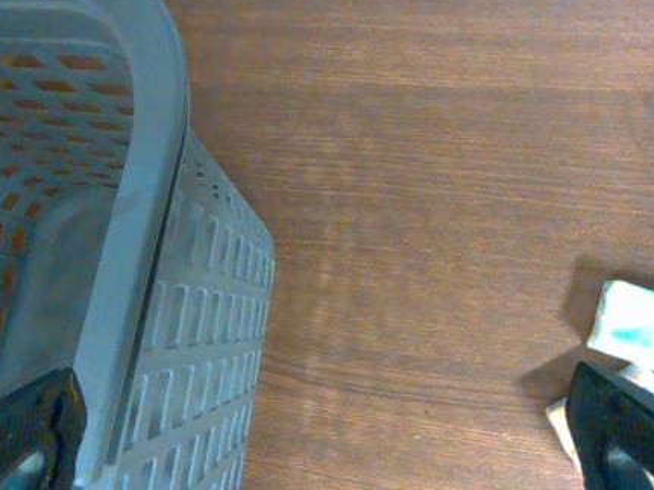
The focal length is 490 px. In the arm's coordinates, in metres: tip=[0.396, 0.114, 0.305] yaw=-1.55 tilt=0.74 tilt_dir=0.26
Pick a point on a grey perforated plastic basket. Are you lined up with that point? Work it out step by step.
Grey perforated plastic basket: at (59, 246)
Spot straight below the gripper: (410, 358)
Gap right in the picture ~ -0.314 m
Gap up in the picture ~ 0.097 m
Picture right, in the arm's axes = (cos(yaw), sin(yaw)) = (cos(-1.55), sin(-1.55)) = (0.021, -1.000)
Picture up, in the arm's axes = (-sin(yaw), cos(yaw)) = (1.000, 0.021)
Move = gap right * picture right + gap up * picture up = -0.314 * (0.021, -1.000) + 0.097 * (1.000, 0.021) = (0.090, 0.316) m
New position = tip + move = (0.396, 0.114) + (0.090, 0.316) = (0.486, 0.430) m
Distance to move = sqrt(0.090**2 + 0.316**2) = 0.329 m
Lined up (within 0.02 m)? 0.329 >= 0.02, so no
